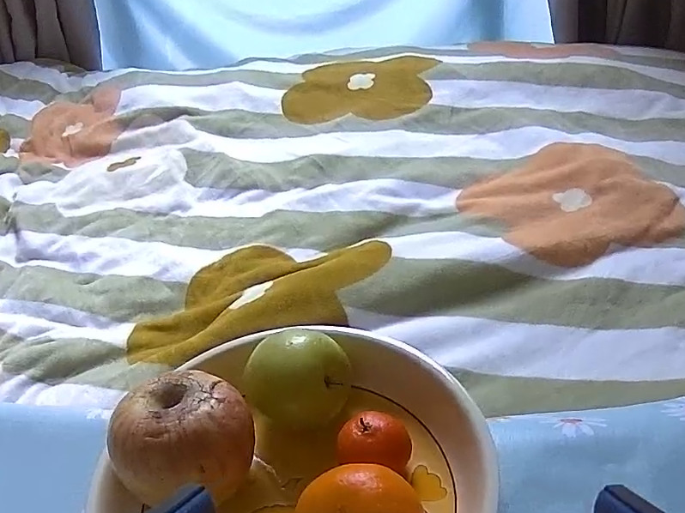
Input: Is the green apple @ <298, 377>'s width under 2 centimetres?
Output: no
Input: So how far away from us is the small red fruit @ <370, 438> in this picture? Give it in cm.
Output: I'd estimate 30.4 centimetres.
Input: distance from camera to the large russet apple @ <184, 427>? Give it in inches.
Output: Maybe 10.9 inches.
